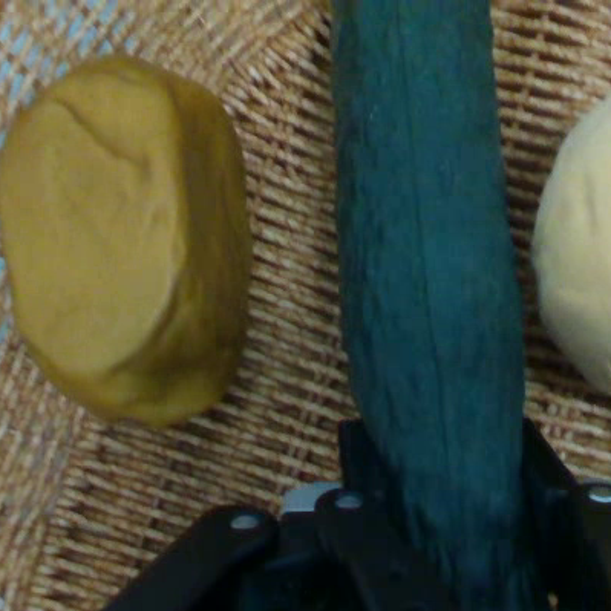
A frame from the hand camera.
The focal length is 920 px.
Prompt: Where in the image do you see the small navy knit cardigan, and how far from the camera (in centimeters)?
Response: I don't see any small navy knit cardigan in this image.

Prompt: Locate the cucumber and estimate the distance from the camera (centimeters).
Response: (420,230), 17.5 centimeters

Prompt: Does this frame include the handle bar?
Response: No.

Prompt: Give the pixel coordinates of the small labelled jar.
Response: I don't see a small labelled jar.

